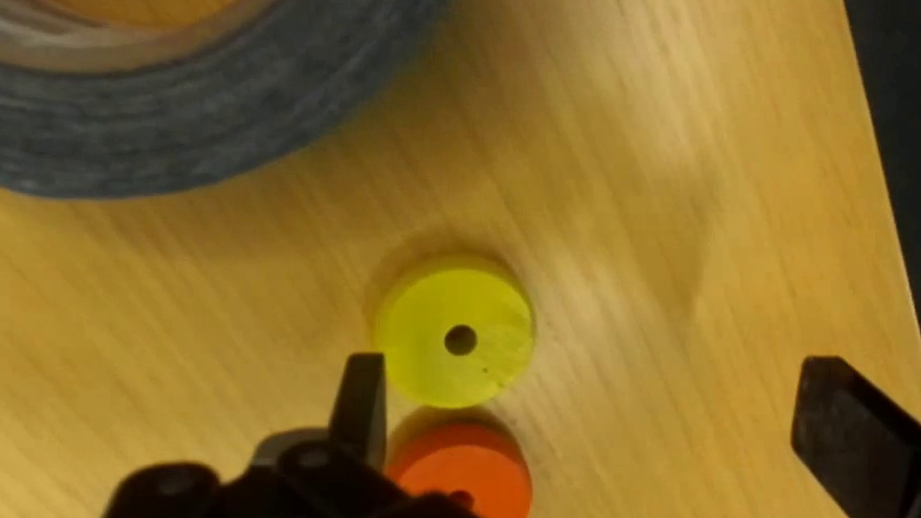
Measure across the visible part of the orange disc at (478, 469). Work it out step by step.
True size ≈ 3.5 cm
Edge pixels: (406, 439), (532, 493)
Size in pixels = √((532 - 406)² + (493 - 439)²) = 137 px
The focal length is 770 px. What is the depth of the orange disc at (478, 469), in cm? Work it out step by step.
Depth = focal length × true size / size in pixels = 770 × 3.5 / 137 = 19.7 cm
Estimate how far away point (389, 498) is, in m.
0.102
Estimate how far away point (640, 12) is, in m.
0.164
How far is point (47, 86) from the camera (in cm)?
11.0
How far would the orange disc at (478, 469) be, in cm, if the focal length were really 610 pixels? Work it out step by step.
Depth = focal length × true size / size in pixels = 610 × 3.5 / 137 = 15.6 cm
